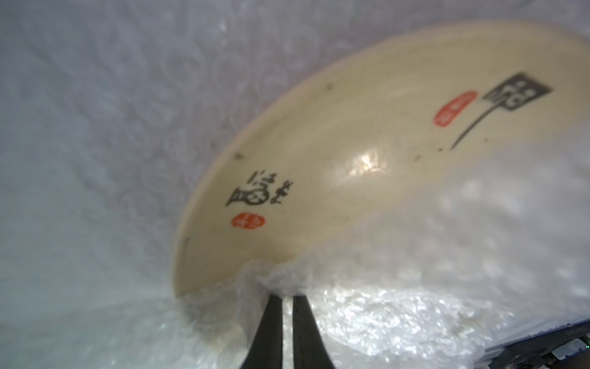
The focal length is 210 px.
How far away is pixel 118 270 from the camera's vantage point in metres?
0.078

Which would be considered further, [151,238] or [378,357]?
[378,357]

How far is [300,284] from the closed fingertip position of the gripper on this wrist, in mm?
8

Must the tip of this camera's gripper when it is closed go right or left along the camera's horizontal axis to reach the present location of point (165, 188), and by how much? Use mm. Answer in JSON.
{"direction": "left", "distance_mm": 41}

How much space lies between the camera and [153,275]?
83 mm

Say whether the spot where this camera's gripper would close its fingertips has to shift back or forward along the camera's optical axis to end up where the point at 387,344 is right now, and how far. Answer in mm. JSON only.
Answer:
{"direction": "forward", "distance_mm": 45}

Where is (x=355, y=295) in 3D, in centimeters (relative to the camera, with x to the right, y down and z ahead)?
(3.6, 6.0, 11.6)

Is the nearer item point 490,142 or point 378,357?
point 490,142

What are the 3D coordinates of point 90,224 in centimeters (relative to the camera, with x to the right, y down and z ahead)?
(-6.5, 1.3, 6.7)

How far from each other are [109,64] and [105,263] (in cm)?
6.5

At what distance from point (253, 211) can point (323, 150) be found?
34mm

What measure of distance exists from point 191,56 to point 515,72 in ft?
0.310

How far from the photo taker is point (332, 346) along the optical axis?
0.412 feet

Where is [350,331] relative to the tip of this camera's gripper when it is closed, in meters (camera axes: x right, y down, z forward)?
(0.035, 0.034, 0.029)

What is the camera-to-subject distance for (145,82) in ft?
0.168

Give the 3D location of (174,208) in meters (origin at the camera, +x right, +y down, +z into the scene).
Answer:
(-0.040, 0.009, 0.071)

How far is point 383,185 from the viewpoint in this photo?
0.279 ft

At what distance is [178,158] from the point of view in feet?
0.204

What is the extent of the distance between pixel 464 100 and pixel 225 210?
8.7 centimetres

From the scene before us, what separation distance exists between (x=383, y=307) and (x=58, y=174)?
15.7 centimetres

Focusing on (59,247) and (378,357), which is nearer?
(59,247)

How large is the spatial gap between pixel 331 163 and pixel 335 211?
23 millimetres

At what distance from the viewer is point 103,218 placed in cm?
6.7

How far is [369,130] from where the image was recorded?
70 mm

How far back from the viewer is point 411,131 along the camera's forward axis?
71mm
